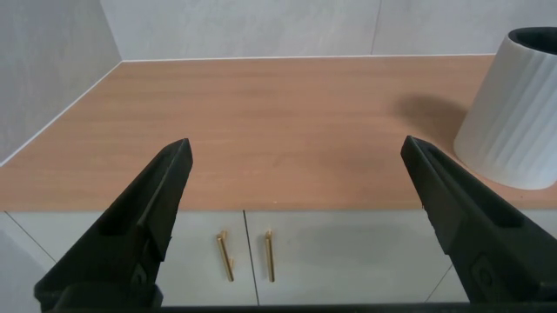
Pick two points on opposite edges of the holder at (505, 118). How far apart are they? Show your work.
Physical size ≈ 22.5 cm
Endpoints: (505, 38), (505, 185)
Apparent size = 185 - 38 = 147 px
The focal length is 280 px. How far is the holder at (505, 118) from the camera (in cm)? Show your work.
Distance = focal length · physical size / apparent size = 280 · 22.5 / 147 = 42.9 cm
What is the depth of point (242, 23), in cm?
84.3
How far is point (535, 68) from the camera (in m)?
0.36
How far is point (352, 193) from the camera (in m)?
0.44
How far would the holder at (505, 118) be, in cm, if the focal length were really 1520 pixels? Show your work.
Distance = focal length · physical size / apparent size = 1520 · 22.5 / 147 = 232.7 cm
